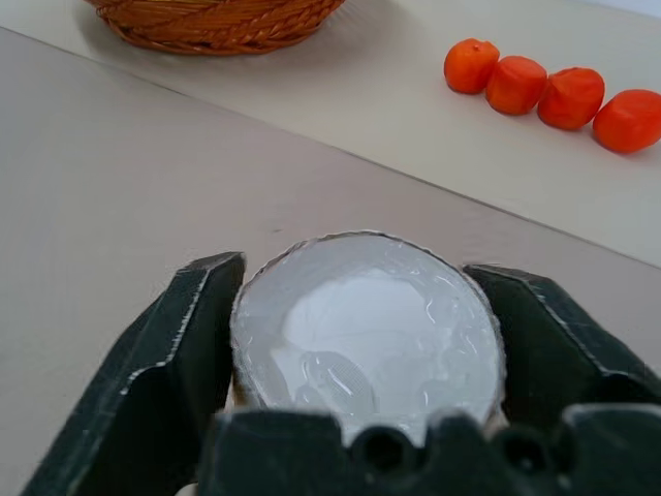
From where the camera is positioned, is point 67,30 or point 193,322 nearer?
point 193,322

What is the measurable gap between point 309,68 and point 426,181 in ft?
0.489

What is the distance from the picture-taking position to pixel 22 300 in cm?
17.3

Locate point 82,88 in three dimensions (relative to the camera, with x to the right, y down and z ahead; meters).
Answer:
(-0.171, -0.110, 0.283)

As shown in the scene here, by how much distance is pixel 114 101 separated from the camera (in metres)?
0.276

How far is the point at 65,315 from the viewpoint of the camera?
0.170 metres

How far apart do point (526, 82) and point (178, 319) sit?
30.7cm

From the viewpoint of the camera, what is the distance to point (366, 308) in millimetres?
84

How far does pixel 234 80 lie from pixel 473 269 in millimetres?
267

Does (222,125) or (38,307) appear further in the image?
(222,125)

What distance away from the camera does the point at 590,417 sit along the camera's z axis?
5.3 centimetres

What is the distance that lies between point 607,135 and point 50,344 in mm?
354

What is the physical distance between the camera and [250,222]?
0.215m

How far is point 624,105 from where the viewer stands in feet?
0.908

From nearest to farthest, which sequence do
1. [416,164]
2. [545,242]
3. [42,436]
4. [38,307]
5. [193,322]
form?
[193,322] → [42,436] → [38,307] → [545,242] → [416,164]

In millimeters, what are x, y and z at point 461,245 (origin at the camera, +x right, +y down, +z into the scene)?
(73, 0, 219)

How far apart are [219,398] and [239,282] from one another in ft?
0.091

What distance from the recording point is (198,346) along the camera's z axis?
6.7 cm

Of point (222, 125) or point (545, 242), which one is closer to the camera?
point (545, 242)

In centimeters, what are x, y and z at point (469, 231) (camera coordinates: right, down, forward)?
(8.0, -0.8, 22.7)

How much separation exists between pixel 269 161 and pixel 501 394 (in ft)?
0.669

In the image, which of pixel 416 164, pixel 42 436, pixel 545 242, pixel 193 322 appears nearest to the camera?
pixel 193 322

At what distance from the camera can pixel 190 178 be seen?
23.3 cm
